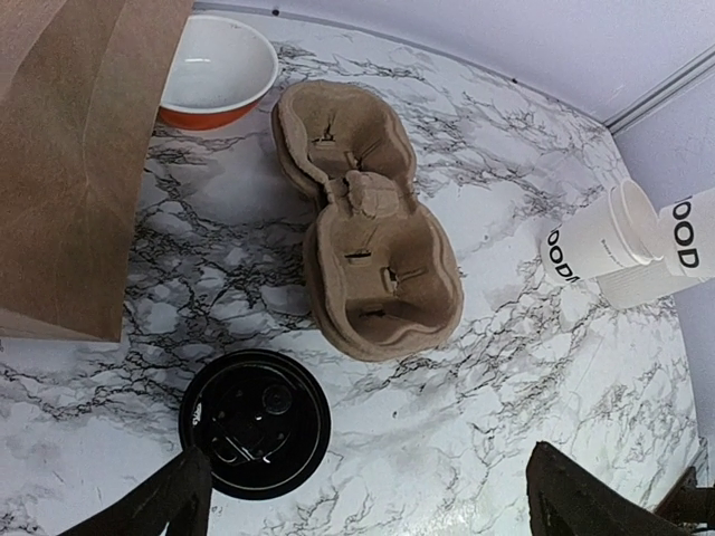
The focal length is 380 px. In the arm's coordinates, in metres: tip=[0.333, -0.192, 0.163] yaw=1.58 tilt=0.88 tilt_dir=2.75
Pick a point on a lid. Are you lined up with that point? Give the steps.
Lid: pixel (254, 412)
Going straight down, the gripper lands at: (270, 435)
Offset right in the image ~ -0.012 m
Offset up in the image ~ 0.014 m
Image right, in the arm's axes = (cos(yaw), sin(yaw)) = (cos(1.58), sin(1.58)) = (-0.009, 1.000)
Image up, in the arm's axes = (-sin(yaw), cos(yaw)) = (-1.000, -0.009)
Move = offset right * image right + offset up * image up = -0.012 * (-0.009, 1.000) + 0.014 * (-1.000, -0.009) = (-0.014, -0.012) m
New position = tip + move = (0.333, -0.192) + (-0.014, -0.012) = (0.319, -0.204) m
Distance to move = sqrt((-0.014)**2 + (-0.012)**2) = 0.018 m
Lined up (within 0.02 m)? 0.018 < 0.02, so yes
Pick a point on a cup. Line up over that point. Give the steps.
Cup: pixel (611, 235)
Going straight down, the gripper lands at: (270, 435)
Offset right in the image ~ 0.281 m
Offset up in the image ~ 0.154 m
Image right, in the arm's axes = (cos(yaw), sin(yaw)) = (cos(1.58), sin(1.58)) = (-0.009, 1.000)
Image up, in the arm's axes = (-sin(yaw), cos(yaw)) = (-1.000, -0.009)
Move = offset right * image right + offset up * image up = 0.281 * (-0.009, 1.000) + 0.154 * (-1.000, -0.009) = (-0.157, 0.280) m
New position = tip + move = (0.333, -0.192) + (-0.157, 0.280) = (0.176, 0.088) m
Distance to move = sqrt((-0.157)**2 + 0.280**2) = 0.321 m
Already lined up (within 0.02 m)? 0.321 >= 0.02, so no
